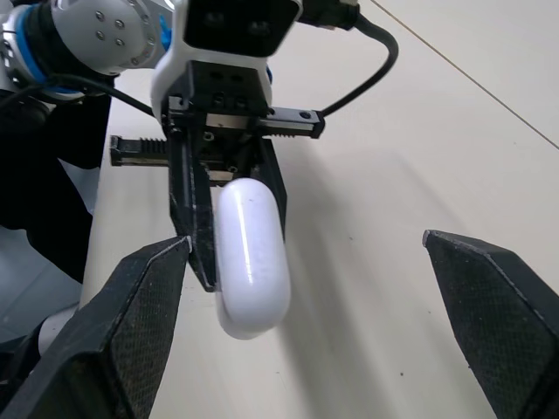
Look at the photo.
In camera coordinates, the spot at x=337, y=271 has a depth of 23.4 centimeters.
The spot at x=89, y=285 is at a depth of 23.4 centimeters.
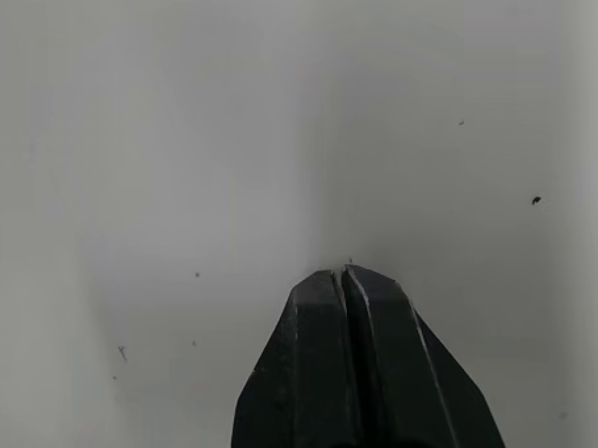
In camera coordinates, the spot at x=146, y=314 has a depth of 10.6 centimeters.
The spot at x=352, y=204 is at a depth of 9.6 centimeters.
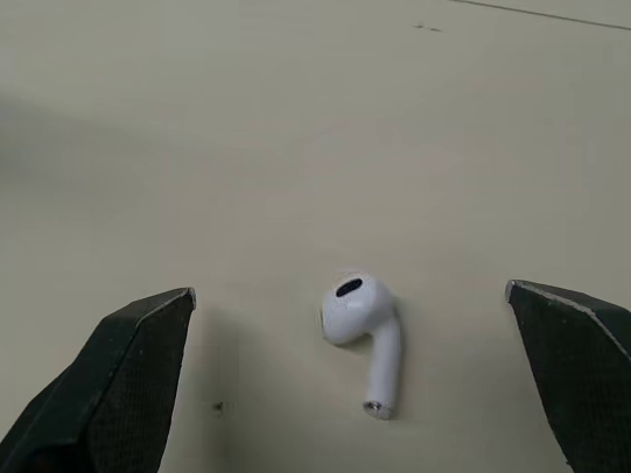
In camera coordinates, the spot at x=622, y=309 has a depth of 7.3 centimeters.
The spot at x=579, y=399 is at a depth of 7.3 centimeters.
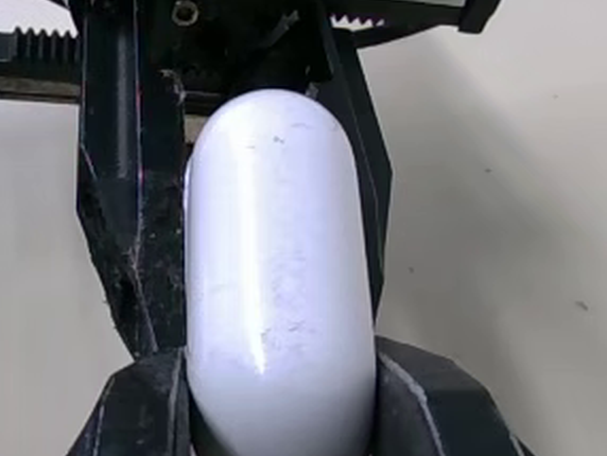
In camera coordinates, the spot at x=132, y=90 has a depth of 13.3 centimeters.
The spot at x=113, y=85 is at a depth of 13.3 centimeters.
